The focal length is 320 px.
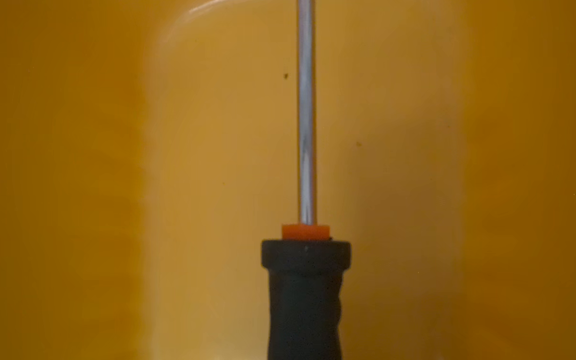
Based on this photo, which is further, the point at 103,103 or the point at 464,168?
the point at 103,103

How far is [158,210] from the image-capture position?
149mm

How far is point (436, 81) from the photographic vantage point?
0.404 feet

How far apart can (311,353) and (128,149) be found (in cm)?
11.6

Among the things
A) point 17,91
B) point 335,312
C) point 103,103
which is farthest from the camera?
point 103,103

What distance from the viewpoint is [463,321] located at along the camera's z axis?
109 mm

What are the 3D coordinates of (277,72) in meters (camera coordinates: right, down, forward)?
(-0.004, -0.041, 0.141)

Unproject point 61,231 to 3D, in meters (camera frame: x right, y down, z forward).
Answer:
(-0.080, 0.018, 0.118)

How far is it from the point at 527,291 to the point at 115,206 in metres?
0.150

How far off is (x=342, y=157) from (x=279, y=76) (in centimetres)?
4.2

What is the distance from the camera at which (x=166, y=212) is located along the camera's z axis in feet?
0.484

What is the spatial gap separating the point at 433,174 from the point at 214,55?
4.11 inches

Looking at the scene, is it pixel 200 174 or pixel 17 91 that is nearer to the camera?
pixel 17 91

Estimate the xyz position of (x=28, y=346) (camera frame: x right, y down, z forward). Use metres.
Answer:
(-0.084, 0.051, 0.104)

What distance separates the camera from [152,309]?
0.143 meters

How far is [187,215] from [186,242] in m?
0.011

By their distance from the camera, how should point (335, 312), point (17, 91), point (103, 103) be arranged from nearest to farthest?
point (335, 312)
point (17, 91)
point (103, 103)

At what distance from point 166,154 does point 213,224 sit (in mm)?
38

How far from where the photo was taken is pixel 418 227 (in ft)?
0.391

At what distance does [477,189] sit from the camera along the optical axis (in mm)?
109

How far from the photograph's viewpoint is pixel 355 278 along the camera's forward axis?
0.403ft

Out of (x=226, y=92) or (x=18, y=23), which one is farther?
(x=226, y=92)

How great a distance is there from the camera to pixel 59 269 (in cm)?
11.6
